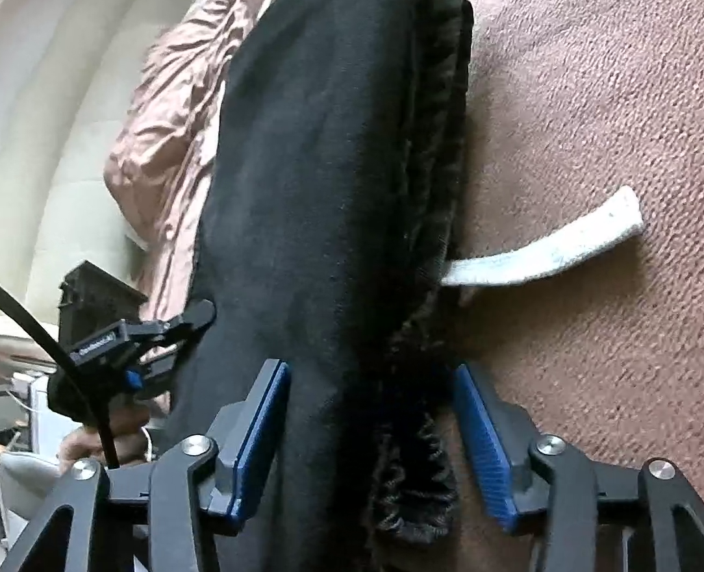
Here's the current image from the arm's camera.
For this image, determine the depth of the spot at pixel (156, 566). Approximately 0.05 m
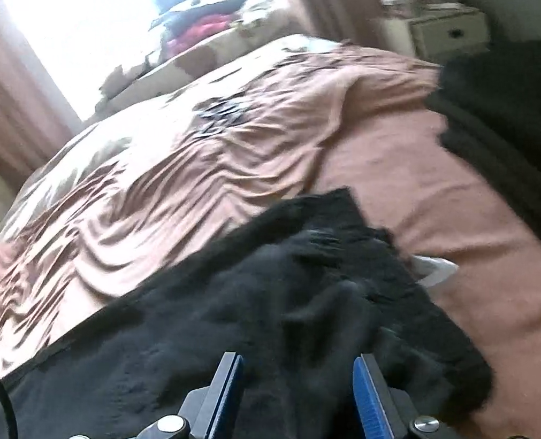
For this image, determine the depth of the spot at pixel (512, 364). Approximately 0.20 m
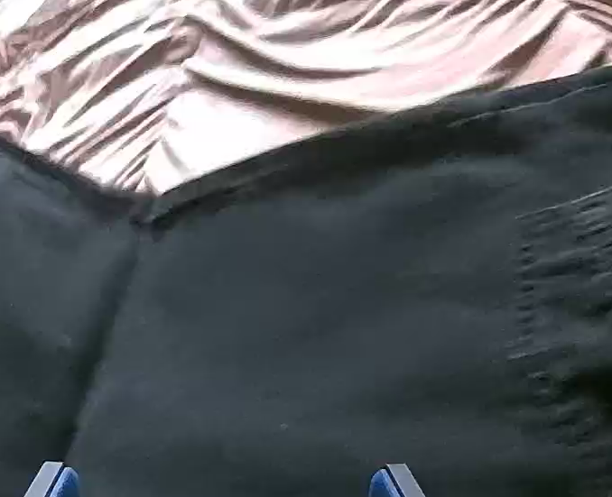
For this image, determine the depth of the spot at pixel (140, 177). Approximately 0.49 m
